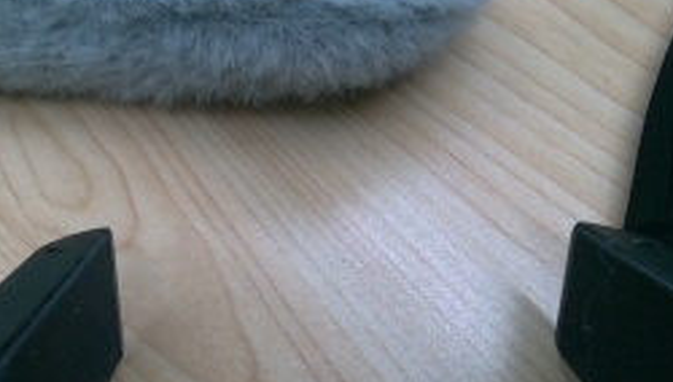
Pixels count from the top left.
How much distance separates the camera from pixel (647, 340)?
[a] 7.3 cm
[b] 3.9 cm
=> a
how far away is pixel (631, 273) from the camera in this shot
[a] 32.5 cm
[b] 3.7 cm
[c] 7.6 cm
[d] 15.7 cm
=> c
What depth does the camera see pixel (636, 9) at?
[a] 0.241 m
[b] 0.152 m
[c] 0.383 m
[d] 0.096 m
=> b
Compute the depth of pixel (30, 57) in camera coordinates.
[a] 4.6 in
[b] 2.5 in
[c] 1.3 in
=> a
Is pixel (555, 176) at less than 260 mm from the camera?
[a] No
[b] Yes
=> b
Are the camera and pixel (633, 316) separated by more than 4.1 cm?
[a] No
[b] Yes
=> b
